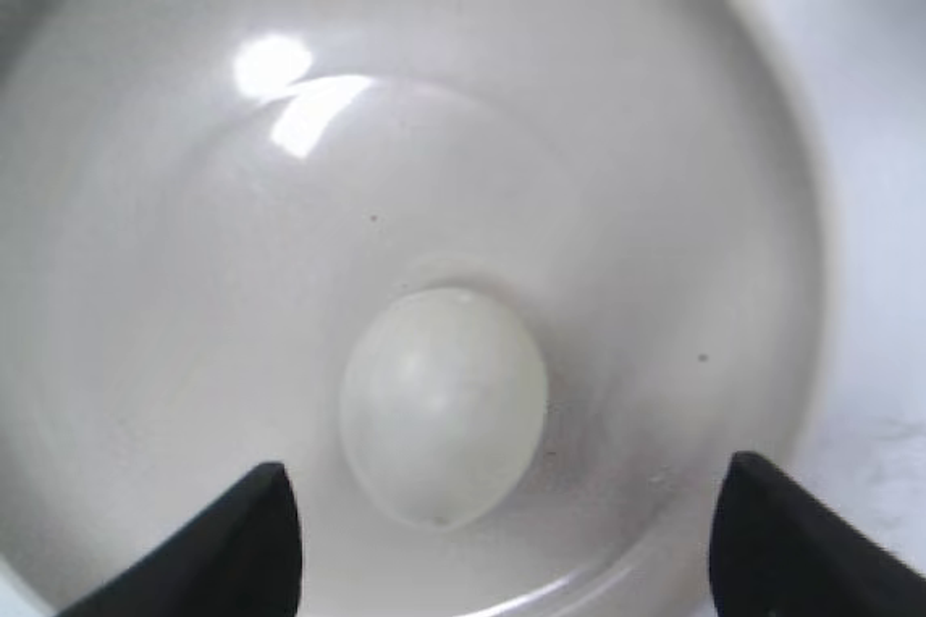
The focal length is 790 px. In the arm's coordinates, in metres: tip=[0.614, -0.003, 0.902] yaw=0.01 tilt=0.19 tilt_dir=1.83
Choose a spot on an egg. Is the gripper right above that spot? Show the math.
Egg: pixel (445, 406)
Going straight down, the gripper lands at: (522, 364)
Error right in the image ≈ -0.021 m
Error up in the image ≈ -0.014 m
Image right, in the arm's axes = (cos(yaw), sin(yaw)) = (cos(0.01), sin(0.01)) = (1.000, 0.010)
Image up, in the arm's axes = (-sin(yaw), cos(yaw)) = (-0.010, 1.000)
Move = error right × image right + error up × image up = -0.021 × (1.000, 0.010) + (-0.014) × (-0.010, 1.000) = (-0.021, -0.014) m
Goal = tip + move = (0.614, -0.003) + (-0.021, -0.014) = (0.593, -0.017) m
Length of the move = √((-0.021)² + (-0.014)²) = 0.025 m
Lined up (within 0.02 m)? 0.025 ≥ 0.02, so no
